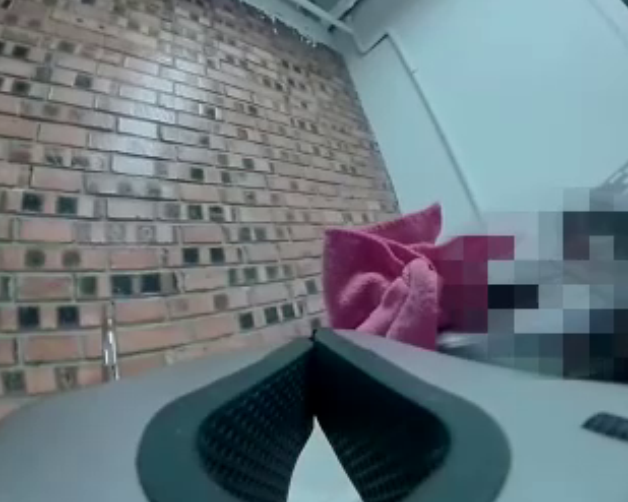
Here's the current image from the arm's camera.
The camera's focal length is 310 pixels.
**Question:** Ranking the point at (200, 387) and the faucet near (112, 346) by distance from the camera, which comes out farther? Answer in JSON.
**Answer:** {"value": "faucet near (112, 346)"}

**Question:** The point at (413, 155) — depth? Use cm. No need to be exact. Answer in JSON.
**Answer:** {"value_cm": 158}

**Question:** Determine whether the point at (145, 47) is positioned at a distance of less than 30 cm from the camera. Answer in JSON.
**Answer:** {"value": false}

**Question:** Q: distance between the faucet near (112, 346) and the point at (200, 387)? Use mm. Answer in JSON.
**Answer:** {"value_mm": 663}

